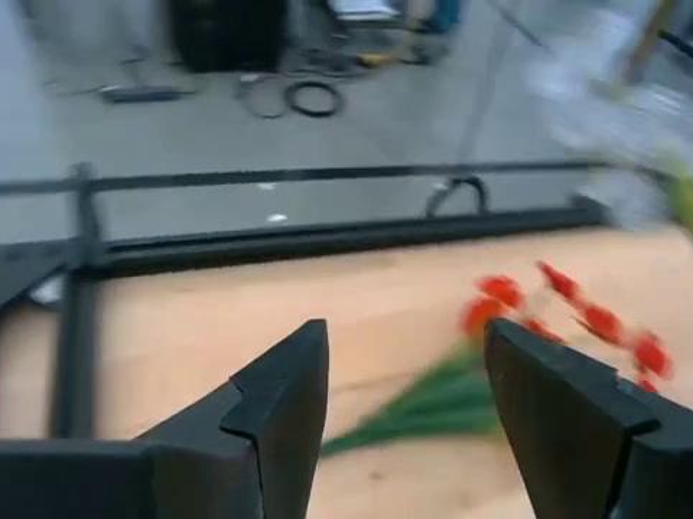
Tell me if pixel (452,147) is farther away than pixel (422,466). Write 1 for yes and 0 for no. 1
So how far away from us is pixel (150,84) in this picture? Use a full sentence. The image puts pixel (150,84) at a depth of 81.7 inches.
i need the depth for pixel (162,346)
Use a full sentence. From where the picture was taken, pixel (162,346) is about 12.0 inches away.
